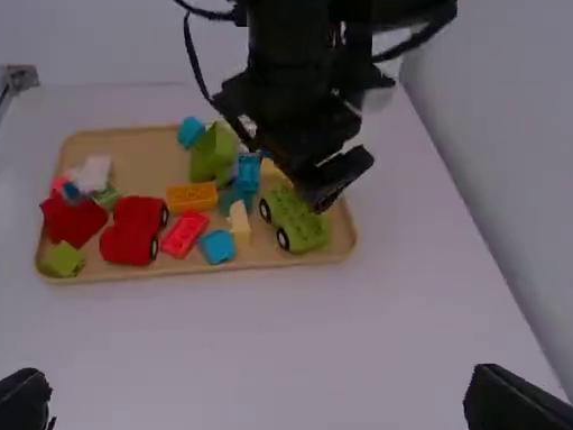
If you want to line up with the red car at (129, 241), is it a left or a right move?
[1] left
[2] right
[1] left
How much further along its pointing direction must the tool tip go to reach the level of the red car at (129, 241)?
[1] 37 cm
[2] 26 cm
[1] 37 cm
